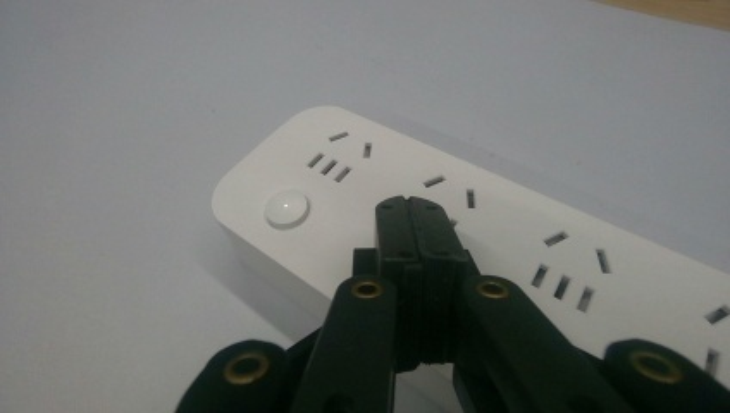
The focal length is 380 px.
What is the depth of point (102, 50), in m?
0.257
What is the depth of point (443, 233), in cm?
8.4
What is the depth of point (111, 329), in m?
0.139
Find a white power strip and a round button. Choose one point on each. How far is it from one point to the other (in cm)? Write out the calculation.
White power strip: pixel (617, 288), depth ≈ 10.4 cm
Round button: pixel (288, 205), depth ≈ 12.6 cm
Gap across the image ≈ 9.9 cm
Depth gap = 12.6 - 10.4 = 2.2 cm
Straight-line distance = √(gap across the image² + depth gap²) = √(9.9² + 2.2²) = 10.1 cm
